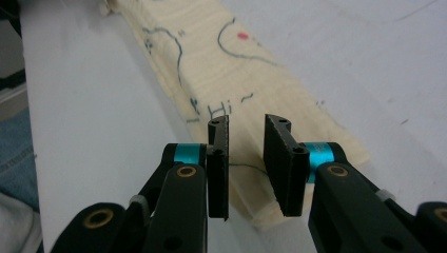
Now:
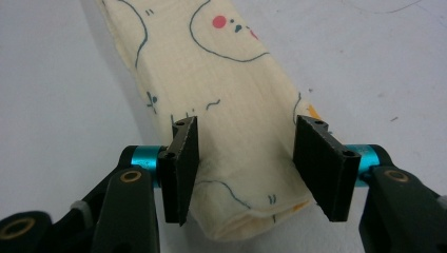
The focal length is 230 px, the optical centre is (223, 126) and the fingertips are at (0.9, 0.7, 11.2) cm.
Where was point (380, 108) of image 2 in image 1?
[390, 112]
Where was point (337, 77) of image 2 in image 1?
[348, 87]
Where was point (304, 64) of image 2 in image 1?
[316, 79]
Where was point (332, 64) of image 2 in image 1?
[342, 76]
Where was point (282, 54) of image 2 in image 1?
[295, 72]
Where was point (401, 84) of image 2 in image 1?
[410, 88]
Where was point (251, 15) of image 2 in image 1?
[266, 39]
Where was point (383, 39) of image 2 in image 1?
[390, 47]
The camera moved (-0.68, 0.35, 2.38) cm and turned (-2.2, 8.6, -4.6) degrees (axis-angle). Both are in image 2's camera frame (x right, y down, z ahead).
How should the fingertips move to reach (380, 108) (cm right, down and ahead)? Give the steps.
Match in image 1: (390, 112)
Lens distortion: small
Corrected for the turn = (390, 112) rotated by (2.2, -8.6, 4.6) degrees = (343, 116)
Parallax in x = 343 - 380 = -37 px
Pixels from centre = 343 - 223 = 120 px
Depth = (focal length * move right - pixels from centre * move ahead) / parallax = (230 * (-0.68) - 120 * 2.38) / (-37) = (-156.4 - 285.6) / (-37) = -442 / (-37) = 11.9 cm
Right of the camera = (x - centre x) * depth / focal length = (380 - 223) * 11.9 / 230 = 8.1 cm
Down from the camera = (y - centre y) * depth / focal length = (108 - 126) * 11.9 / 230 = -0.9 cm
Offset = (right, down, depth) - fingertips = (8.1, -0.9, 11.9) - (0.9, 0.7, 11.2) = (7.2, -1.6, 0.7) cm
Between the fingers? no
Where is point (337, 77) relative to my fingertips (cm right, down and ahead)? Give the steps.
Match in image 1: (348, 87)
Lens distortion: small
Corrected for the turn = (348, 87) rotated by (2.2, -8.6, 4.6) degrees = (310, 89)
Parallax in x = 310 - 337 = -27 px
Pixels from centre = 310 - 223 = 87 px
Depth = (focal length * move right - pixels from centre * move ahead) / parallax = (230 * (-0.68) - 87 * 2.38) / (-27) = (-156.4 - 207.06) / (-27) = -363.46 / (-27) = 13.5 cm
Right of the camera = (x - centre x) * depth / focal length = (337 - 223) * 13.5 / 230 = 6.7 cm
Down from the camera = (y - centre y) * depth / focal length = (77 - 126) * 13.5 / 230 = -2.9 cm
Offset = (right, down, depth) - fingertips = (6.7, -2.9, 13.5) - (0.9, 0.7, 11.2) = (5.8, -3.6, 2.3) cm
Between the fingers? no
